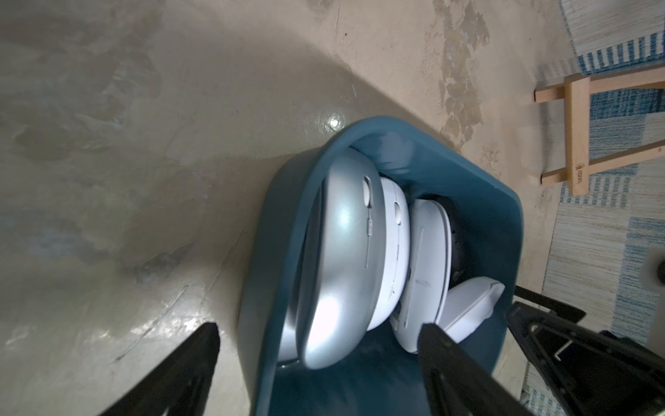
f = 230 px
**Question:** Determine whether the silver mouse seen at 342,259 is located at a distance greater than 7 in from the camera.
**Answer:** No

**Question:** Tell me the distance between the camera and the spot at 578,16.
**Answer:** 16.9 in

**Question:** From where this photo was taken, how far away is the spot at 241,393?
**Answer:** 5.7 in

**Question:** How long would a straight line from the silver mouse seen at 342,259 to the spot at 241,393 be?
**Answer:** 4.3 in

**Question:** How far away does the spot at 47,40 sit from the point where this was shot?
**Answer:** 3.4 in

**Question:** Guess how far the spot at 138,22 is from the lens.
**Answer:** 3.9 in

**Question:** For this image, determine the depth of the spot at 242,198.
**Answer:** 5.3 in

